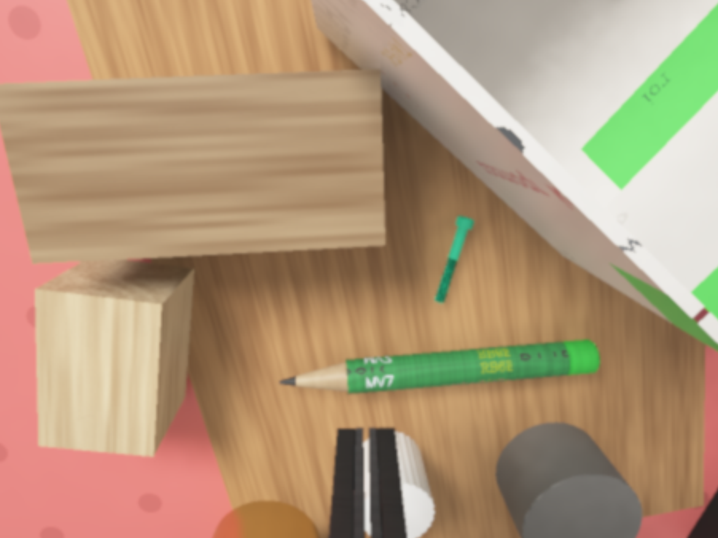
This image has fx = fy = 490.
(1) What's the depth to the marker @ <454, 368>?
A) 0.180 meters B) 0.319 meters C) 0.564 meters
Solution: A)
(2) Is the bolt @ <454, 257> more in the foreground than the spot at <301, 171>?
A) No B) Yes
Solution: A)
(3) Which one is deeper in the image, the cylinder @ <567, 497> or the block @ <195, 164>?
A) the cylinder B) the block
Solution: A)
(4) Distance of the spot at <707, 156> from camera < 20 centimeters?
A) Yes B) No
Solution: A)
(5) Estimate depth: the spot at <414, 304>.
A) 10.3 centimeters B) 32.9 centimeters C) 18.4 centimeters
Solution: C)
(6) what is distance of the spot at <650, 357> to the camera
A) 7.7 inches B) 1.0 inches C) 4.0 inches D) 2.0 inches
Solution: A)
